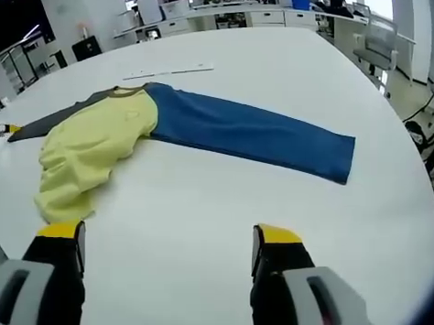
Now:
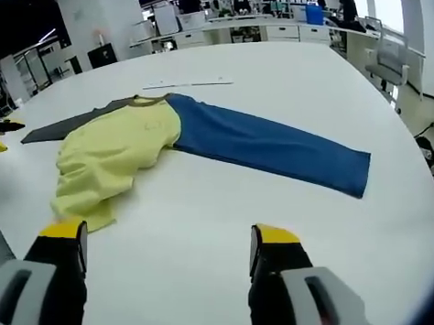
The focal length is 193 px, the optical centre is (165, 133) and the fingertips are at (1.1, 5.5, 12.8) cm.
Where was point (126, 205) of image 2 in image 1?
[105, 196]
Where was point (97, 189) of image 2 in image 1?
[76, 182]
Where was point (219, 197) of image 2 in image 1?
[195, 185]
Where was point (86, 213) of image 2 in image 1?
[66, 207]
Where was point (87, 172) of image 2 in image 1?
[66, 166]
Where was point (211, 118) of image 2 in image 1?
[189, 105]
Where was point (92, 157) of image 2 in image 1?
[72, 151]
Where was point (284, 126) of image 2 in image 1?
[261, 110]
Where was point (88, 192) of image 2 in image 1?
[68, 186]
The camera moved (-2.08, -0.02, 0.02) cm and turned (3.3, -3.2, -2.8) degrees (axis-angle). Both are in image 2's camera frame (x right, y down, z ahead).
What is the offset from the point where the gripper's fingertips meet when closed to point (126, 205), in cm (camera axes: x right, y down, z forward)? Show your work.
Match in image 1: (105, 196)
Lens distortion: too large to triangulate
Estimated depth: about 23.9 cm
Right of the camera: about -5.1 cm
Down from the camera: about 9.6 cm
Offset = (right, down, depth) - fingertips = (-5.1, 9.6, 23.9) - (1.1, 5.5, 12.8) = (-6.2, 4.1, 11.1) cm
Is that point where the fingertips would close? no
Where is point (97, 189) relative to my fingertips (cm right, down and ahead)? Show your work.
Match in image 1: (76, 182)
Lens distortion: too large to triangulate
Estimated depth: about 23.0 cm
Right of the camera: about -8.7 cm
Down from the camera: about 7.3 cm
Offset = (right, down, depth) - fingertips = (-8.7, 7.3, 23.0) - (1.1, 5.5, 12.8) = (-9.8, 1.8, 10.2) cm
Is that point where the fingertips would close? no
